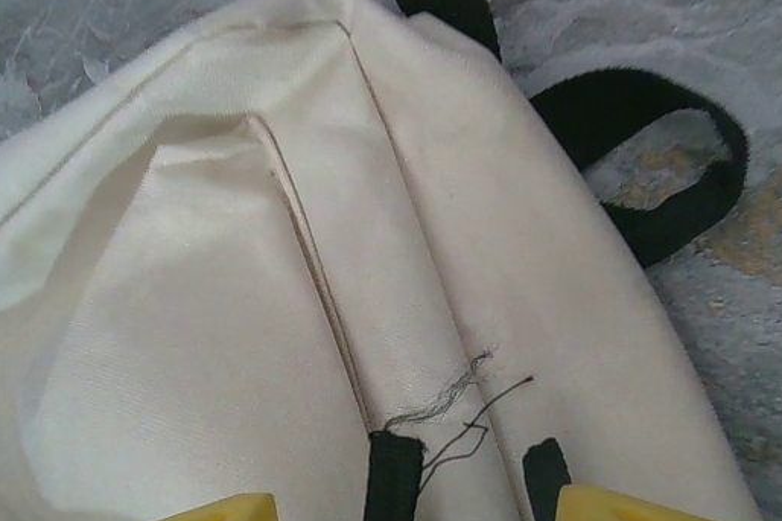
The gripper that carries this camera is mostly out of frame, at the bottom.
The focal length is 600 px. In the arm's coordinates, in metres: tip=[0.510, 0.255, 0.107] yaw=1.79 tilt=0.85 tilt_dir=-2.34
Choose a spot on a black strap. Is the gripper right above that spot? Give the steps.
Black strap: pixel (546, 468)
Where the gripper would land: (521, 494)
Error right in the image ≈ 0.006 m
Error up in the image ≈ 0.006 m
Image right, in the arm's axes = (cos(yaw), sin(yaw)) = (cos(1.79), sin(1.79)) = (-0.217, 0.976)
Image up, in the arm's axes = (-sin(yaw), cos(yaw)) = (-0.976, -0.217)
Move = error right × image right + error up × image up = 0.006 × (-0.217, 0.976) + 0.006 × (-0.976, -0.217) = (-0.007, 0.005) m
Target = tip + move = (0.510, 0.255) + (-0.007, 0.005) = (0.503, 0.260) m
Length of the move = √((-0.007)² + 0.005²) = 0.009 m
Lined up (within 0.02 m)? 0.009 < 0.02, so yes
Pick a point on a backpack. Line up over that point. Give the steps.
Backpack: pixel (303, 258)
Where the gripper would land: (521, 494)
Error right in the image ≈ -0.058 m
Error up in the image ≈ 0.062 m
Image right, in the arm's axes = (cos(yaw), sin(yaw)) = (cos(1.79), sin(1.79)) = (-0.217, 0.976)
Image up, in the arm's axes = (-sin(yaw), cos(yaw)) = (-0.976, -0.217)
Move = error right × image right + error up × image up = -0.058 × (-0.217, 0.976) + 0.062 × (-0.976, -0.217) = (-0.048, -0.070) m
Target = tip + move = (0.510, 0.255) + (-0.048, -0.070) = (0.462, 0.185) m
Length of the move = √((-0.048)² + (-0.070)²) = 0.085 m
Lined up already (within 0.02 m)? 0.085 ≥ 0.02, so no
